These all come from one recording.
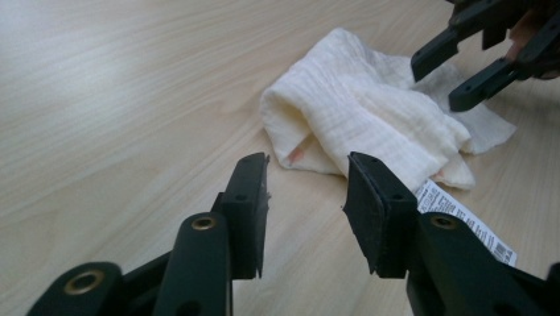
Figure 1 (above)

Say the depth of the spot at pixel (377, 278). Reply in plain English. In camera coordinates, the spot at pixel (377, 278) has a depth of 16 centimeters.
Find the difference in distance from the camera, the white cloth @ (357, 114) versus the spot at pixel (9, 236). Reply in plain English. The white cloth @ (357, 114) is more remote from the camera than the spot at pixel (9, 236) by 6 centimeters.
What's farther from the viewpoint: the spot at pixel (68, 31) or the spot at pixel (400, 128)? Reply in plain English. Seen from the camera, of the spot at pixel (68, 31) and the spot at pixel (400, 128) the further one is the spot at pixel (68, 31).
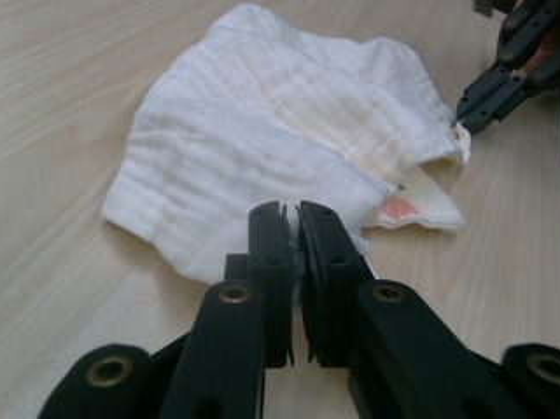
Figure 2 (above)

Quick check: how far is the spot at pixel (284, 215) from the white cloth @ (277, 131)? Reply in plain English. The straight-line distance between the spot at pixel (284, 215) and the white cloth @ (277, 131) is 7 centimeters.
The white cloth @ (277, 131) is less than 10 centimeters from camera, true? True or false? False
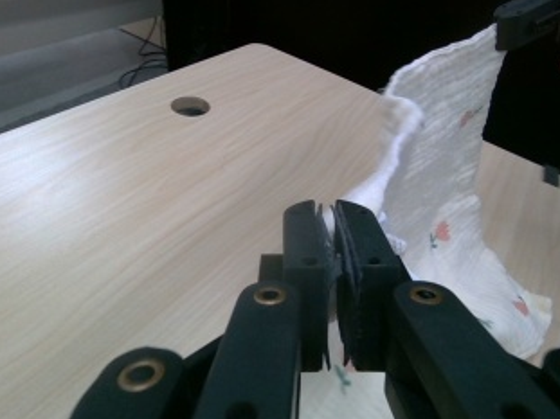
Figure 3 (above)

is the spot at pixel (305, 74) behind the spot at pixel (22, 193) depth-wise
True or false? True
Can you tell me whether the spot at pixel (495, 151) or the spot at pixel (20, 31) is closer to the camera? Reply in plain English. Of the spot at pixel (495, 151) and the spot at pixel (20, 31), the camera is closer to the spot at pixel (495, 151).
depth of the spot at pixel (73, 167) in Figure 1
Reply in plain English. From the lens, the spot at pixel (73, 167) in Figure 1 is about 16 centimeters away.
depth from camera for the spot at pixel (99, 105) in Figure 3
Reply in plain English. Looking through the camera, the spot at pixel (99, 105) in Figure 3 is about 48 centimeters away.
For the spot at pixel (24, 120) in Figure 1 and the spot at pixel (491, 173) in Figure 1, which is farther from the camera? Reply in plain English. Measured from the camera, the farther of the spot at pixel (24, 120) in Figure 1 and the spot at pixel (491, 173) in Figure 1 is the spot at pixel (491, 173) in Figure 1.
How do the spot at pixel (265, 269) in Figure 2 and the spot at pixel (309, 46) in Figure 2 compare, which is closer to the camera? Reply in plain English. In the comparison between the spot at pixel (265, 269) in Figure 2 and the spot at pixel (309, 46) in Figure 2, the closer to the camera is the spot at pixel (265, 269) in Figure 2.
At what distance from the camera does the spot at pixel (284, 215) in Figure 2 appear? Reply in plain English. The distance between the lens and the spot at pixel (284, 215) in Figure 2 is 11 centimeters.
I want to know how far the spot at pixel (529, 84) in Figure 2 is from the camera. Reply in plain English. The spot at pixel (529, 84) in Figure 2 has a depth from the camera of 25 centimeters.
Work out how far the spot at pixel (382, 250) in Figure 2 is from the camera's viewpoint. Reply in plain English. Along the camera's viewing axis, the spot at pixel (382, 250) in Figure 2 is 18 centimeters out.
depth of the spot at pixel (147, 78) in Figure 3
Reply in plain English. The spot at pixel (147, 78) in Figure 3 lies at roughly 179 centimeters from the camera.
